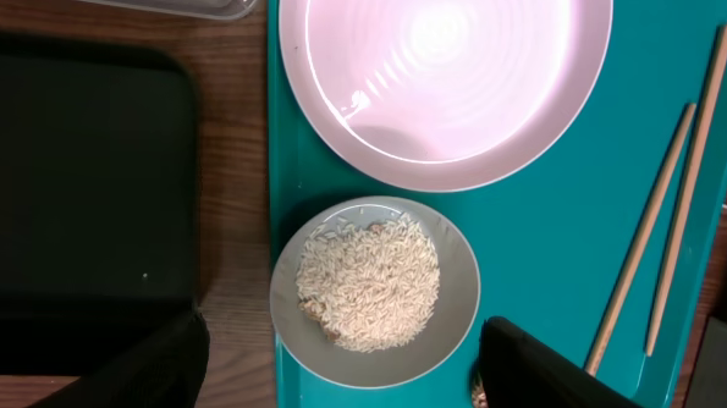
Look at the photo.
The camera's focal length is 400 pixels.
**Question:** Where would the teal tray at (546,222) land, bottom or top, once the image is given a quarter-turn clockwise?
A: top
B: bottom
**Answer:** B

**Question:** Scanning sideways across the image, starting from which edge, left or right, would the teal tray at (546,222) turn up later?
A: left
B: right
**Answer:** A

